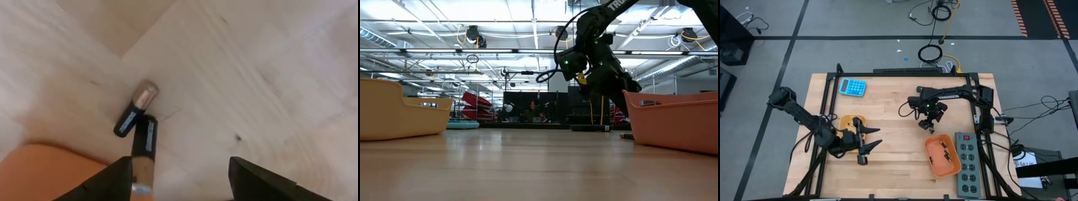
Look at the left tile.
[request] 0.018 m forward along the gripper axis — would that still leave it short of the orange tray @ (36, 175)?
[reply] Yes.
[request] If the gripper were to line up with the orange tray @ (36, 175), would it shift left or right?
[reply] The answer is left.
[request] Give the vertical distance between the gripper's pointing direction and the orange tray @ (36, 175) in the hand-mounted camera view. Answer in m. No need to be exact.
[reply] You need 0.03 m down.
